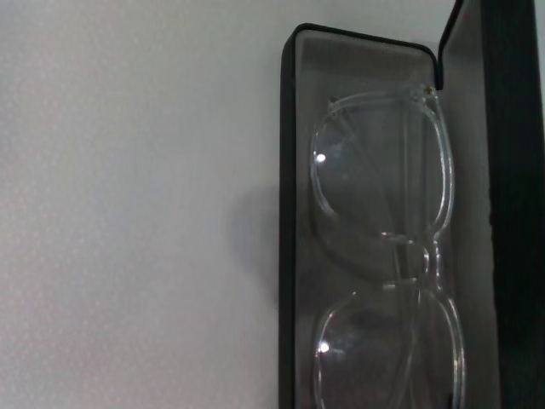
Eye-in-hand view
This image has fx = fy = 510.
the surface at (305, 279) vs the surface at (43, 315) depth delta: 1.1 inches
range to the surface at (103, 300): 7.5 inches
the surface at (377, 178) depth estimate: 9.0 inches
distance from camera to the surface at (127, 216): 7.8 inches
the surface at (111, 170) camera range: 7.8 inches
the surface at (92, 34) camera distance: 8.1 inches
